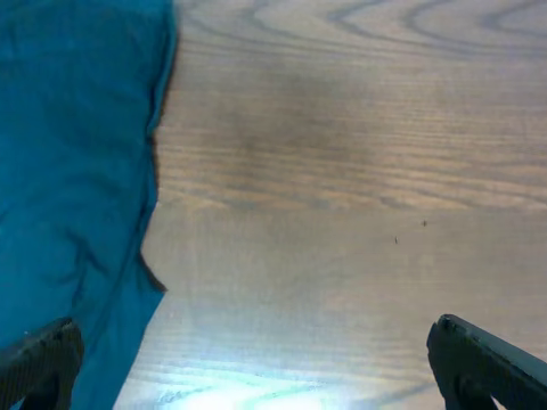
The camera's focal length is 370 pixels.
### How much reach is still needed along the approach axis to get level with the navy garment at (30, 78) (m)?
0.305 m in the pointing direction.

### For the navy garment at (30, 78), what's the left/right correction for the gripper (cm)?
22.2 cm to the left, roughly.

